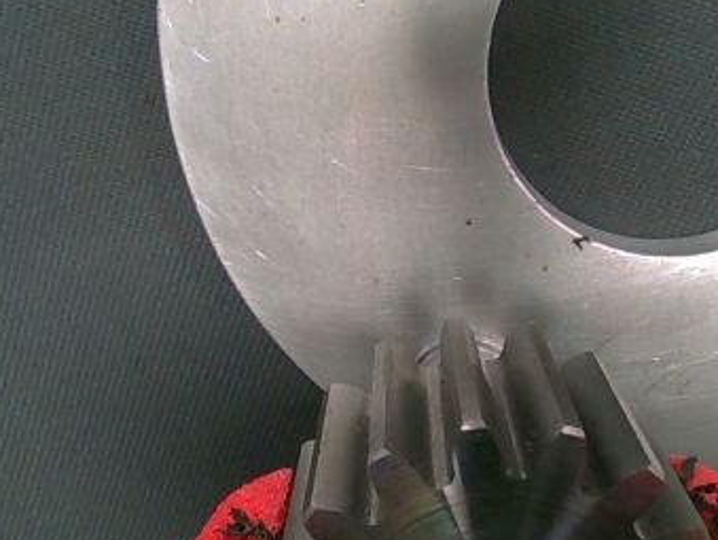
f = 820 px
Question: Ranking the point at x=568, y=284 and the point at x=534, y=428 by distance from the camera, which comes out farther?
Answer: The point at x=568, y=284.

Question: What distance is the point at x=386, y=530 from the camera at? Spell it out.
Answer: Seven centimetres.

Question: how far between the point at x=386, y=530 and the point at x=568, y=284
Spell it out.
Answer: Five centimetres.

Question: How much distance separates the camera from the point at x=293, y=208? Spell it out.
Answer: Eleven centimetres.

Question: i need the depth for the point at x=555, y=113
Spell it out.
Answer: Eleven centimetres.

